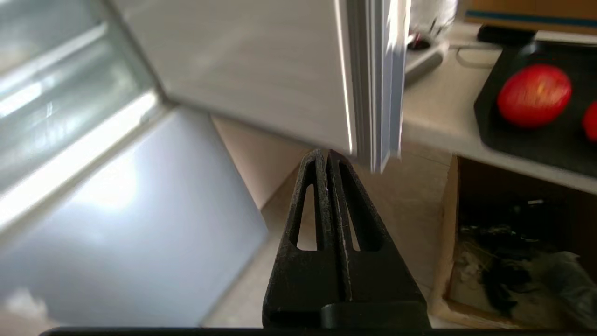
the open fridge door at (280, 70) distance to camera: 17.6 inches
range to the black tray at (537, 139): 16.3 inches
pixel (402, 173) z-depth: 59.5 inches
pixel (91, 129) depth value: 27.8 inches
pixel (156, 155) or pixel (430, 227) farther away: pixel (430, 227)
the black tray at (537, 139) distance from the open fridge door at (280, 70): 14.8 inches
pixel (409, 176) distance from lens: 58.8 inches
camera-to-pixel (201, 199) distance: 38.4 inches
